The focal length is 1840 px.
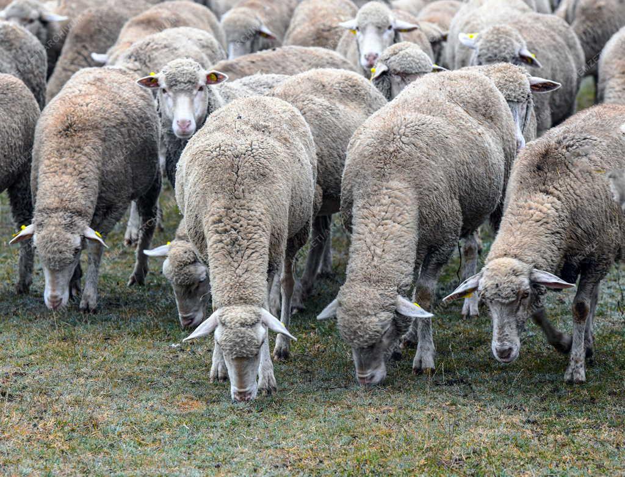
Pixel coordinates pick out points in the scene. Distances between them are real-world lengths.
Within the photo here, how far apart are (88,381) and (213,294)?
170 cm

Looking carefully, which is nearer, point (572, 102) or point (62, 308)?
point (62, 308)

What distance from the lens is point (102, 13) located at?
2694 centimetres

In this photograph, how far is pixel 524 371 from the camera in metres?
13.4

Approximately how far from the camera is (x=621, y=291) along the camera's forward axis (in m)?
17.1

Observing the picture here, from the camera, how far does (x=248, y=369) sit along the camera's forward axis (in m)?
11.4

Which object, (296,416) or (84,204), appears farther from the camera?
(84,204)

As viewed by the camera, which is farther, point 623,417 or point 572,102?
point 572,102

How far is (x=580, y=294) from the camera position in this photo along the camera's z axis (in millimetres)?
12875

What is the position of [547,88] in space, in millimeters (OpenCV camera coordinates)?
(2196, -1402, 17187)

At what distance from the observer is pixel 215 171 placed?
12180mm

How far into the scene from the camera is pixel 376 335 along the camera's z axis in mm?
11906

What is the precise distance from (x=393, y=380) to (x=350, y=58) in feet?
37.7

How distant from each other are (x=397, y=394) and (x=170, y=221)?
10174 mm

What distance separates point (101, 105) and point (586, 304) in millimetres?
5567

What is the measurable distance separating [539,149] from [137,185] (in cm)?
521

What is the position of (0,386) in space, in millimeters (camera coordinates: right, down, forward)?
(-2121, 1007, 12500)

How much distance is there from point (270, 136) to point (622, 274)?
646 cm

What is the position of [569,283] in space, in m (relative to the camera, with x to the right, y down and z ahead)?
(1.71, 0.30, 12.22)

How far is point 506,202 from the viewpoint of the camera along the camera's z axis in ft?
44.0

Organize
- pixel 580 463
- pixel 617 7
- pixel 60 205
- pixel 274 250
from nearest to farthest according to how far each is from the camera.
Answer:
pixel 580 463 < pixel 274 250 < pixel 60 205 < pixel 617 7

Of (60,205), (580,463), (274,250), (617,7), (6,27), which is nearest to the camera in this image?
(580,463)

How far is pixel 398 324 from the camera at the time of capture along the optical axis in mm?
12203
